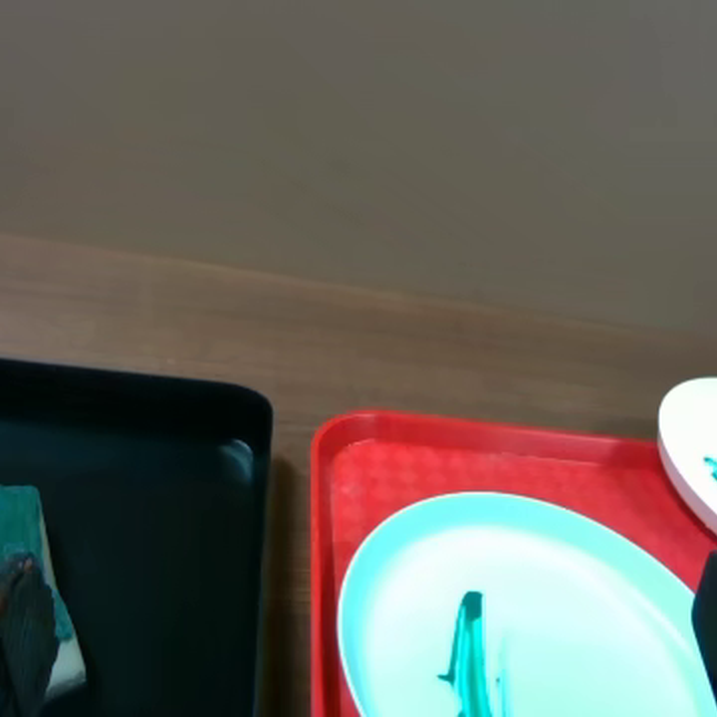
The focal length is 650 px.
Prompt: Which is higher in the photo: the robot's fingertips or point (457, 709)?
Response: the robot's fingertips

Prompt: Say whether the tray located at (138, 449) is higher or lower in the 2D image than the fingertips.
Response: higher

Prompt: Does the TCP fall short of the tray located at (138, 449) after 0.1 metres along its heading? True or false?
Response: true

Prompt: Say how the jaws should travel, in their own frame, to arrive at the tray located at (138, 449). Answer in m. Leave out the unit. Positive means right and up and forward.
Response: -0.133, -0.130, 0.230

